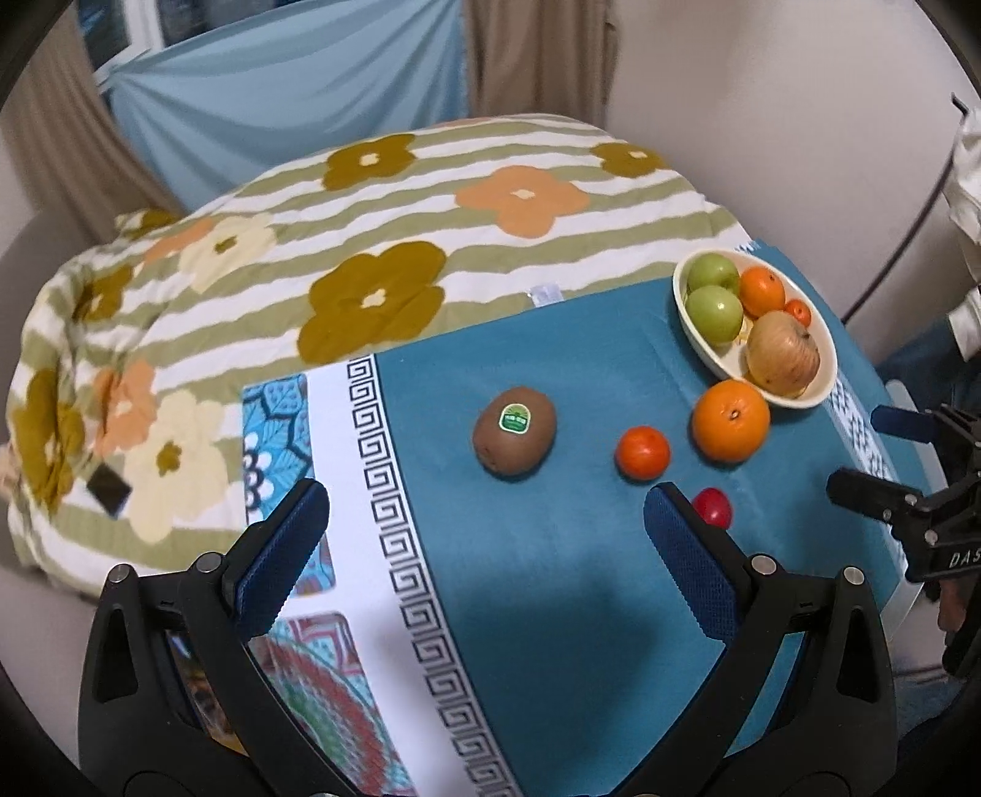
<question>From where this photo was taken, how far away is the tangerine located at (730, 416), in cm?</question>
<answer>21.8 cm</answer>
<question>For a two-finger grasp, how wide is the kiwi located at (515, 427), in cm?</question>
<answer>6.2 cm</answer>
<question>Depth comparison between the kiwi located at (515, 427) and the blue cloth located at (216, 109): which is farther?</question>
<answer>The blue cloth</answer>
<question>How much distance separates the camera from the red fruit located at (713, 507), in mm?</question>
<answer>207 mm</answer>
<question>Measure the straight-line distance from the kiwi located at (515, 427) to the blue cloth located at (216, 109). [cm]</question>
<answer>146.8 cm</answer>
